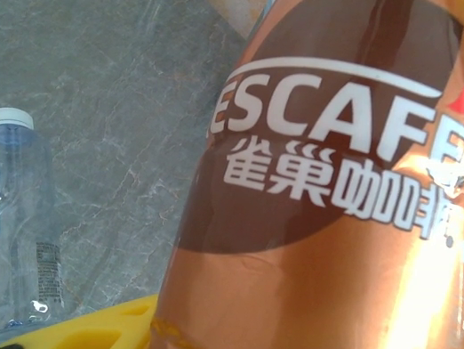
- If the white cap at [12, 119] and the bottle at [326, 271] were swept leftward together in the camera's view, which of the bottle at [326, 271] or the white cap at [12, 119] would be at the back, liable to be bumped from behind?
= the bottle
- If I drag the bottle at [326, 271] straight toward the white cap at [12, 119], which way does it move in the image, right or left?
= left
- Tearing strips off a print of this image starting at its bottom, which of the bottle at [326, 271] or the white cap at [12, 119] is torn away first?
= the bottle
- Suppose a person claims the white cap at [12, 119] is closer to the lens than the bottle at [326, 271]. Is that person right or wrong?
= wrong
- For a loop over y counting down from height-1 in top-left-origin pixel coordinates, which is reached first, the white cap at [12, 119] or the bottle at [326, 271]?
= the bottle
